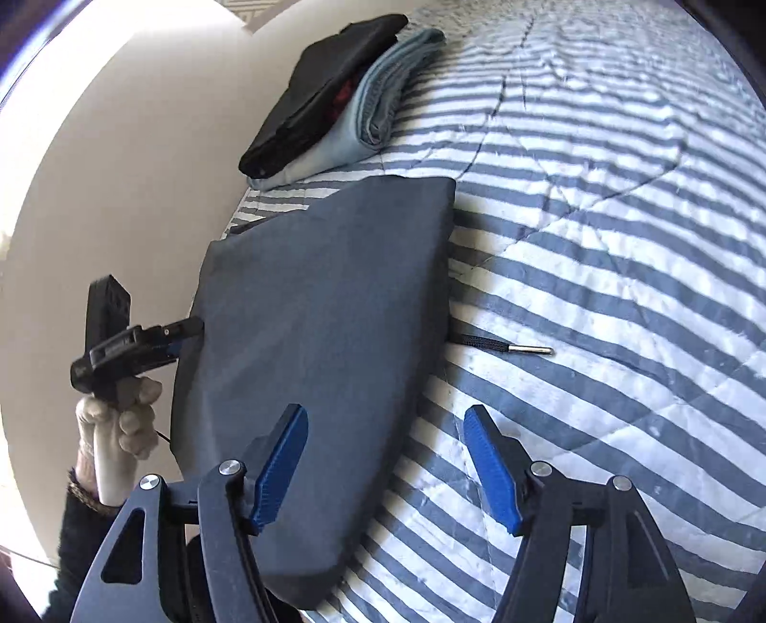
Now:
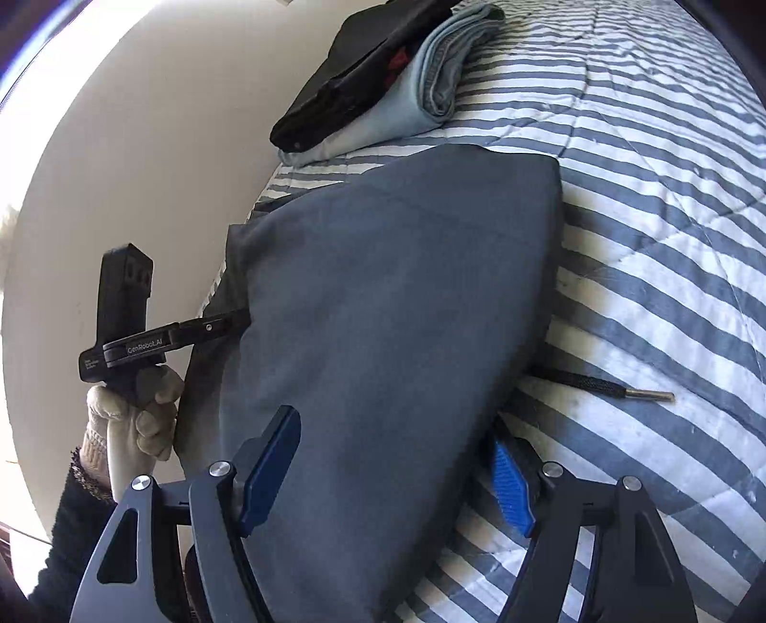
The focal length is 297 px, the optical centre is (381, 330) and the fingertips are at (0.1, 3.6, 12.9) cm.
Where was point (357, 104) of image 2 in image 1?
[310, 137]
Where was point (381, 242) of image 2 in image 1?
[320, 259]
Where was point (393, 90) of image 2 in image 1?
[338, 123]
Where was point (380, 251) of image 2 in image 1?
[320, 267]
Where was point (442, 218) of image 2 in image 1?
[365, 239]
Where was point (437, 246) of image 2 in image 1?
[356, 261]
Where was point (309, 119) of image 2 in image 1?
[270, 151]
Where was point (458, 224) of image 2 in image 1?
[373, 242]
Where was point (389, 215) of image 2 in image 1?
[326, 238]
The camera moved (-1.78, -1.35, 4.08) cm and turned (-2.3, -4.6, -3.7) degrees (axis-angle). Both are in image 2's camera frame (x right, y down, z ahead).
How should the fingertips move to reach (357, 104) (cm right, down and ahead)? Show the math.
In image 1: (310, 137)
Lens distortion: too large to triangulate
Depth ≈ 19.5 cm
Right of the camera ≈ -2.0 cm
Down from the camera ≈ -19.0 cm
Offset = (right, down, depth) − fingertips = (-2.0, -19.0, 19.5) − (0.1, 3.6, 12.9) = (-2.1, -22.6, 6.6) cm
Would closing now pinch that exact spot? no
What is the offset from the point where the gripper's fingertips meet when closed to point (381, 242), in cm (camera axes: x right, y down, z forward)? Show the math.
In image 1: (320, 259)
Lens distortion: small
Without the rotation = (320, 259) rotated by (2.3, 4.6, 3.7) degrees = (349, 244)
Parallax in x = 349 − 381 = -32 px
Pixels from centre = 349 − 381 = -32 px
Depth = (focal length × move right − pixels from centre × move ahead) ÷ parallax = (297 × (-1.78) − (-32) × 4.08) ÷ (-32) = (-528.66 − (-130.56)) ÷ (-32) = -398.1 ÷ (-32) = 12.4 cm
Right of the camera = (x − centre x) × depth ÷ focal length = (381 − 381) × 12.4 ÷ 297 = 0.0 cm
Down from the camera = (y − centre y) × depth ÷ focal length = (242 − 330) × 12.4 ÷ 297 = -3.7 cm
Offset = (right, down, depth) − fingertips = (0.0, -3.7, 12.4) − (0.1, 3.6, 12.9) = (-0.1, -7.3, -0.5) cm
Would closing now pinch that exact spot? no
